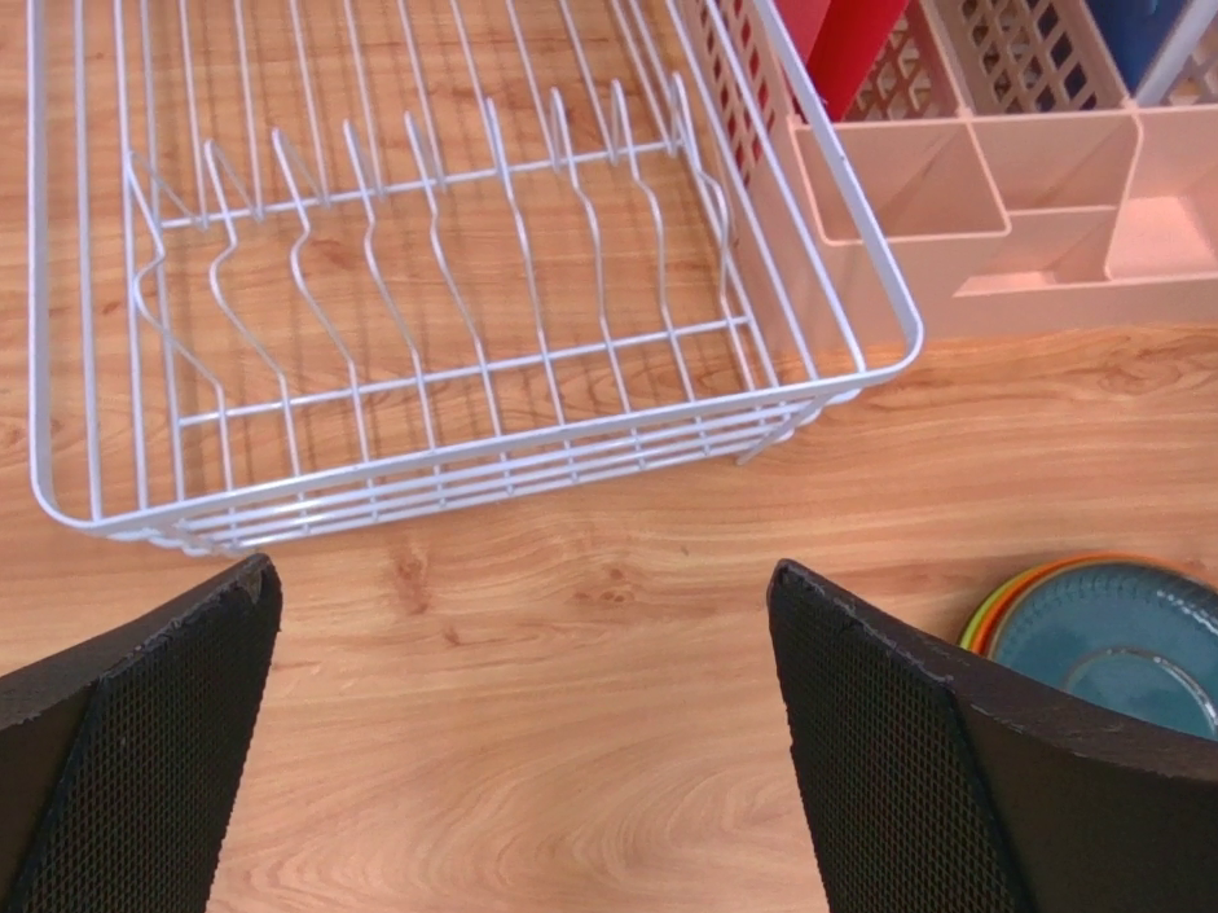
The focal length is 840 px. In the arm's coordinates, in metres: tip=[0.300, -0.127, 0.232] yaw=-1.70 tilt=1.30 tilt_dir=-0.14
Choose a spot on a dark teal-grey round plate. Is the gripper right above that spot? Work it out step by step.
Dark teal-grey round plate: at (1121, 632)
Going straight down, the gripper lands at: (503, 737)
Error right in the picture ~ 0.267 m
Error up in the picture ~ 0.044 m
Picture right, in the arm's axes = (cos(yaw), sin(yaw)) = (cos(-1.70), sin(-1.70)) = (-0.129, -0.992)
Picture up, in the arm's axes = (-sin(yaw), cos(yaw)) = (0.992, -0.129)
Move = error right * picture right + error up * picture up = 0.267 * (-0.129, -0.992) + 0.044 * (0.992, -0.129) = (0.009, -0.271) m
New position = tip + move = (0.300, -0.127) + (0.009, -0.271) = (0.309, -0.398) m
Length of the move = sqrt(0.009**2 + (-0.271)**2) = 0.271 m
Lined up (within 0.02 m)? 0.271 >= 0.02, so no
